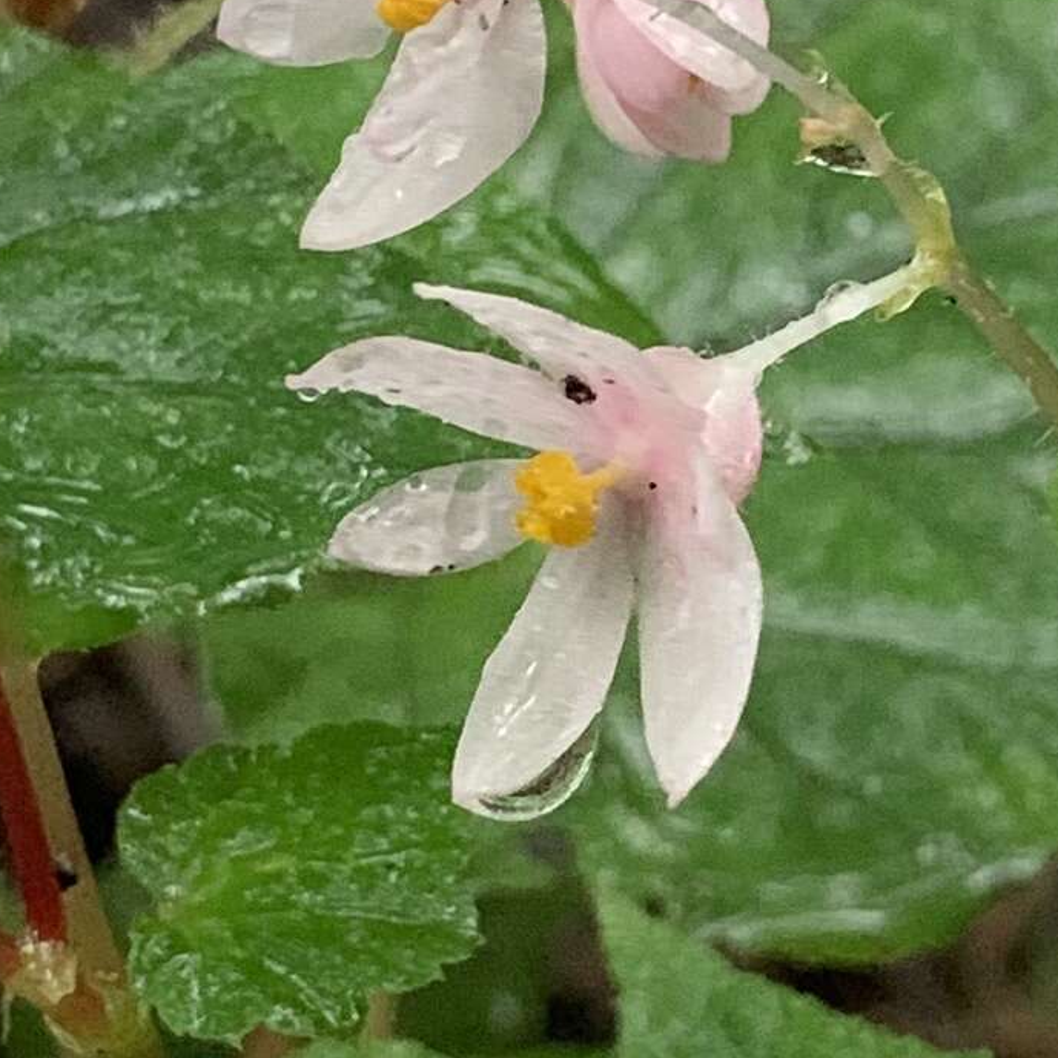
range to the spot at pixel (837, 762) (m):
0.23
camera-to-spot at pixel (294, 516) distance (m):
0.17
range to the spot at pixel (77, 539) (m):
0.17
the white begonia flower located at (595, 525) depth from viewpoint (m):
0.16
